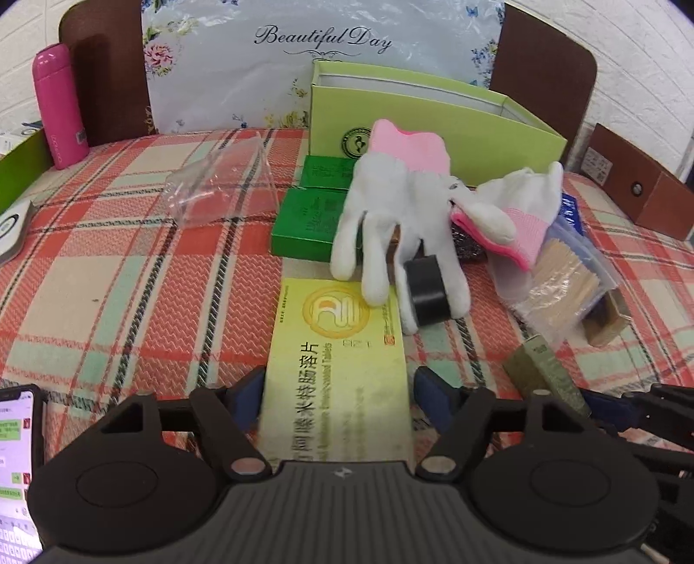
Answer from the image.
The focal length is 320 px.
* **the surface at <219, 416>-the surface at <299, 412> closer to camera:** surface at <219, 416>
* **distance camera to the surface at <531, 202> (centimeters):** 21.7
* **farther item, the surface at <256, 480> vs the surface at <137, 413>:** surface at <137, 413>
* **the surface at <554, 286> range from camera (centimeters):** 19.2
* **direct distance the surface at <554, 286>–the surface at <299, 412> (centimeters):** 18.9
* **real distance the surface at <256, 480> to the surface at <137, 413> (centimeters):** 5.1
